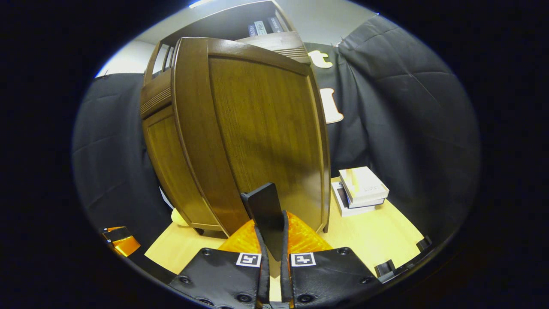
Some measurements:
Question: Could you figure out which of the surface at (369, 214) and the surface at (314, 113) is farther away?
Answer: The surface at (369, 214)

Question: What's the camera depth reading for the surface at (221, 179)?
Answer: 0.153 meters

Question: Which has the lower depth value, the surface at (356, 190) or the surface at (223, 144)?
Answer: The surface at (223, 144)

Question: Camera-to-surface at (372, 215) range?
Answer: 0.424 meters

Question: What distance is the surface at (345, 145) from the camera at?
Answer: 1.014 meters

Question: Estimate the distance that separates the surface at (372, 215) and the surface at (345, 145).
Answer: 0.728 meters

